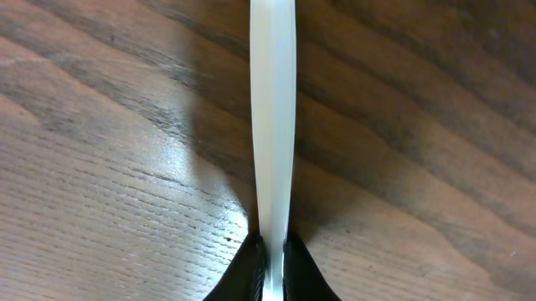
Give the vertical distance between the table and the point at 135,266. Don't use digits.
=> Zero centimetres.
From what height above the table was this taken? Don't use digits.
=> Seven centimetres.
